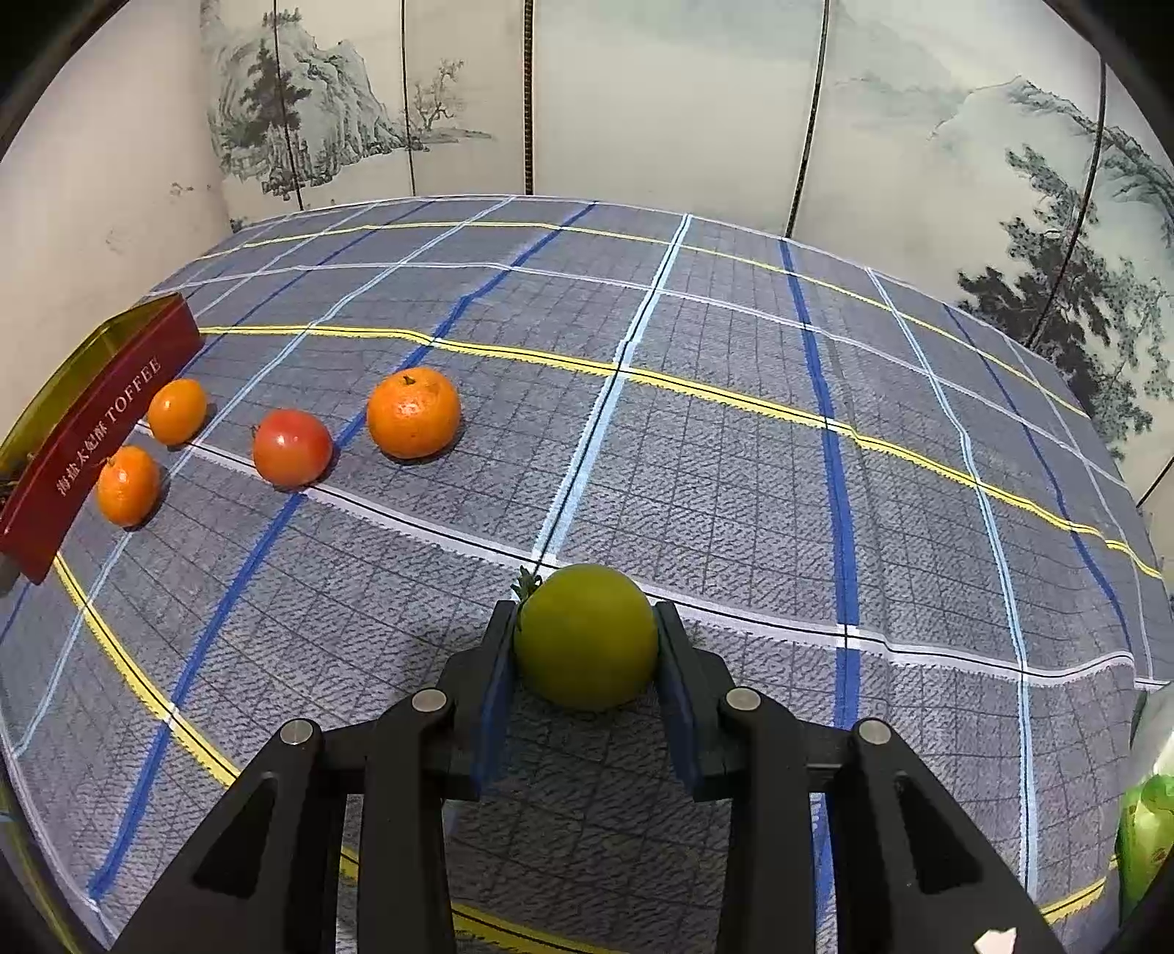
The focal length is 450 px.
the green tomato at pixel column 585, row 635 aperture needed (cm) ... 3.4
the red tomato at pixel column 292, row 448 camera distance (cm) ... 14.5
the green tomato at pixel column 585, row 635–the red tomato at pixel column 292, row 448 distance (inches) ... 5.1
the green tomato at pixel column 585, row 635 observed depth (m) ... 0.096
